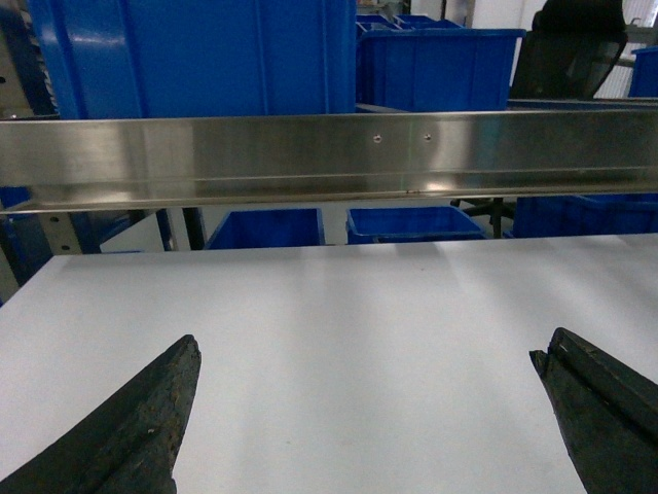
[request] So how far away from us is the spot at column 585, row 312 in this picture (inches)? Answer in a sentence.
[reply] The spot at column 585, row 312 appears at a camera distance of 17.9 inches.
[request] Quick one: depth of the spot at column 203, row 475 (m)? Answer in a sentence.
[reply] The spot at column 203, row 475 has a depth from the camera of 0.292 meters.
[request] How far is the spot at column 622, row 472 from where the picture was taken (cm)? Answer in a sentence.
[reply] In camera coordinates, the spot at column 622, row 472 has a depth of 7.8 centimeters.
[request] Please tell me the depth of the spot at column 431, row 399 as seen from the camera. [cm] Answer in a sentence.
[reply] From the viewpoint of this photo, the spot at column 431, row 399 is 34.9 centimeters away.
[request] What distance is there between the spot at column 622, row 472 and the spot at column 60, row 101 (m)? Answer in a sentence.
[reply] The estimated distance from the spot at column 60, row 101 to the spot at column 622, row 472 is 0.539 meters.
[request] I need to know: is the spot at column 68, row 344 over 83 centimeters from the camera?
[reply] no
